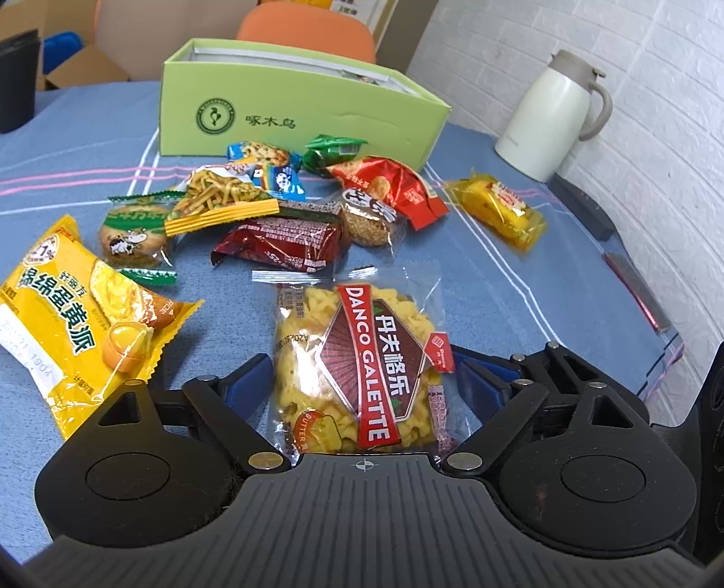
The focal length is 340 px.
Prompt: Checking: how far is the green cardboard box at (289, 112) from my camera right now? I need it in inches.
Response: Approximately 10.5 inches

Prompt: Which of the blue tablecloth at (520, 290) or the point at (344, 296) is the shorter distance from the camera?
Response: The point at (344, 296)

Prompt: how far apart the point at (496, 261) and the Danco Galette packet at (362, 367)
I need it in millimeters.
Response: Approximately 220 millimeters

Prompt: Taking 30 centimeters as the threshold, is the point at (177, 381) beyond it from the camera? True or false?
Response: False

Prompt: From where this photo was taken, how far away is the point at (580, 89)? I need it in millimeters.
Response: Approximately 434 millimeters

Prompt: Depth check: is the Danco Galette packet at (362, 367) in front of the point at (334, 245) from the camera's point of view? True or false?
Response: True

